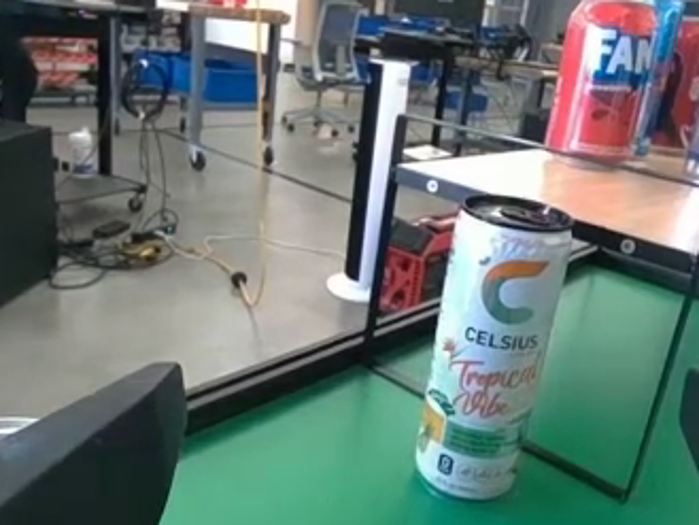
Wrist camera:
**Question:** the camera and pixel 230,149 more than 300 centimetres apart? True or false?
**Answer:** True.

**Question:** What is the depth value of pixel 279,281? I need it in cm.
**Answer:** Approx. 267.4 centimetres.

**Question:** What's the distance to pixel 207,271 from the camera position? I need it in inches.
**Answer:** Approx. 106.2 inches.

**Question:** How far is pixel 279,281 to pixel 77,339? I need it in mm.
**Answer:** Approx. 805 millimetres.

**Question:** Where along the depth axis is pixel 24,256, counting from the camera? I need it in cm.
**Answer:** Approx. 229.0 centimetres.

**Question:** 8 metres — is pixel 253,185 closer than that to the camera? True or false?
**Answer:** True.

